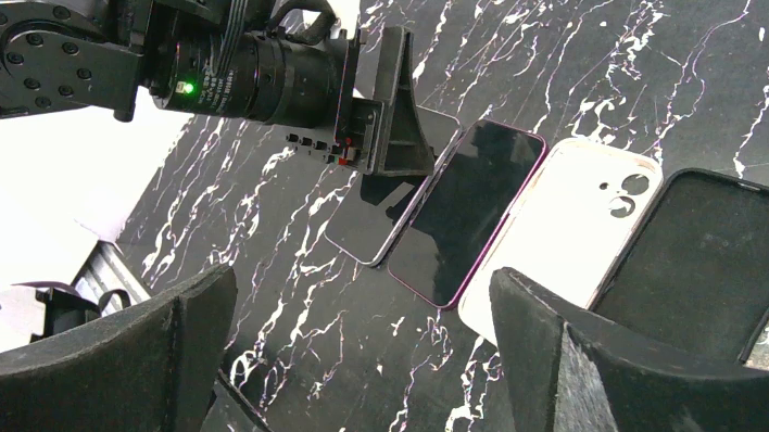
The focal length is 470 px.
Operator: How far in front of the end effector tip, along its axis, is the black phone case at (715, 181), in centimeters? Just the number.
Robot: 11.0
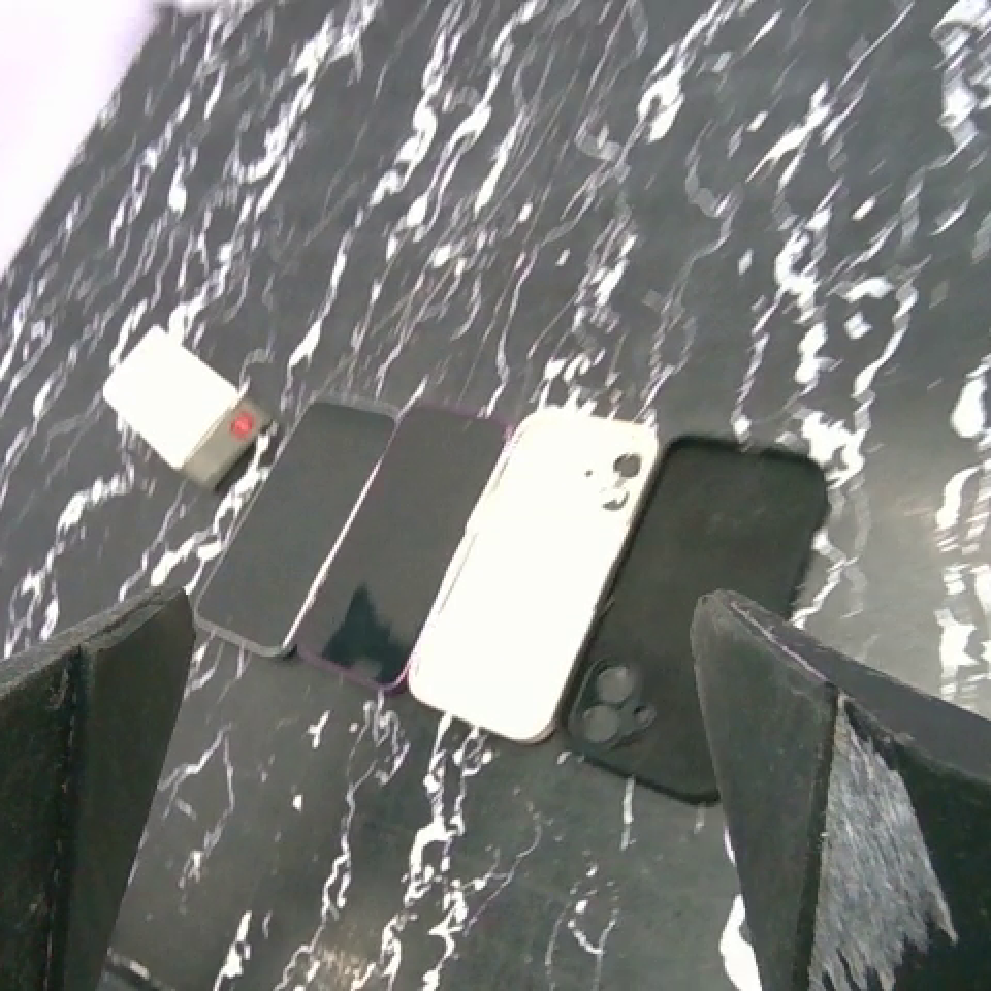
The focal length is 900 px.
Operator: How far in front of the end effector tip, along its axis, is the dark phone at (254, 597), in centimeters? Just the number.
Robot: 19.2
